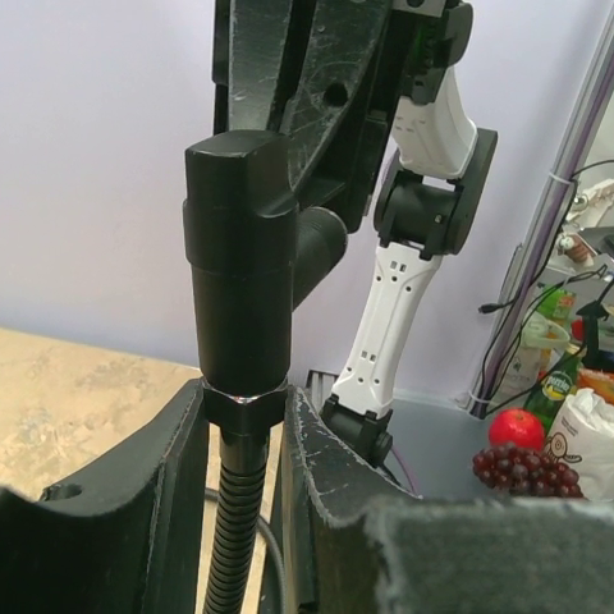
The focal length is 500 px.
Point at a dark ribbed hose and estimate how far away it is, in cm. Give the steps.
Position in the image: (241, 491)
Edges: (215, 537), (254, 542)
Span in pixels = √((254 − 215)² + (542 − 537)²) = 39 px
True span ≈ 1.1 cm
Distance from the camera = focal length × true span / span in pixels = 500 × 1.1 / 39 = 14.1 cm
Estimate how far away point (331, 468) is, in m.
0.084
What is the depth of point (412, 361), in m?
0.892
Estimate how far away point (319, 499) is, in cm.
6.7
